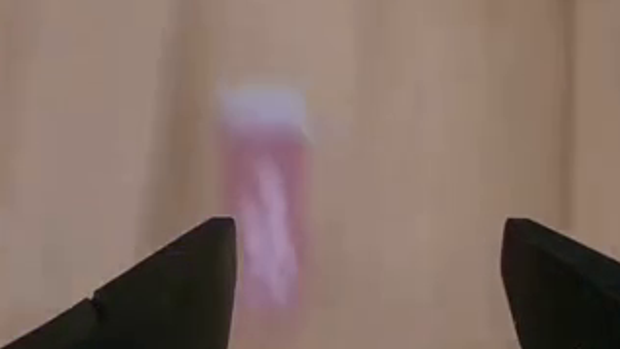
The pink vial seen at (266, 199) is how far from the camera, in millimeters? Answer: About 200 millimeters from the camera.
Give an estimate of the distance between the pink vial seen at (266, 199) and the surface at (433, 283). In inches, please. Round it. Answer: About 2 inches apart.
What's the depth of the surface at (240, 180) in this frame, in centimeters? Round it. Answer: It's about 20 centimeters away.
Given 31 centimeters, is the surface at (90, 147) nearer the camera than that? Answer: Yes.
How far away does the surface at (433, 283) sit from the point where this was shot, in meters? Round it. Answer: About 0.20 meters.
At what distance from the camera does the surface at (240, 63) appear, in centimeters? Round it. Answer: 21 centimeters or so.
